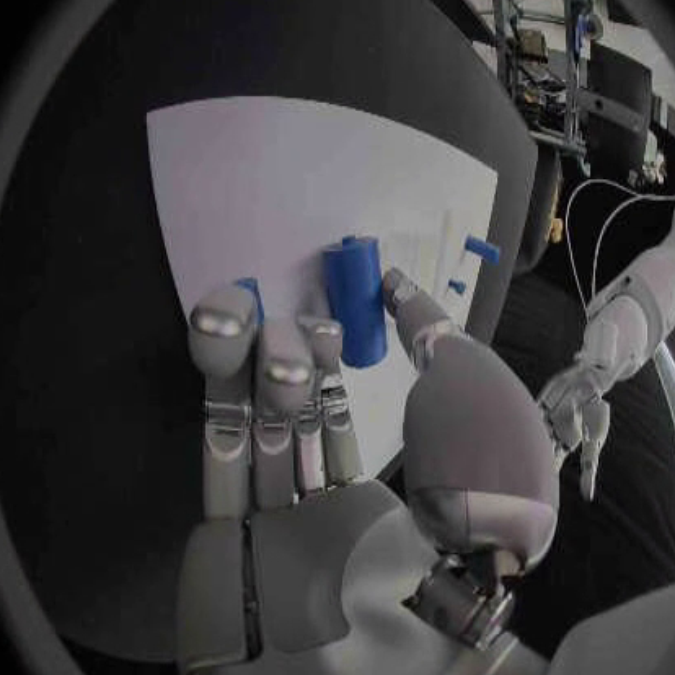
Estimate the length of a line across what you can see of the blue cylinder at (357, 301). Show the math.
Physical size ~ 3.1 cm
Edges: (330, 304), (382, 300)
Size in the image = sqrt((382 - 330)**2 + (304 - 300)**2) = 52 px
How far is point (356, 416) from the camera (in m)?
0.22
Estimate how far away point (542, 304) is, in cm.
177.8
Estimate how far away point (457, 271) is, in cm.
24.6
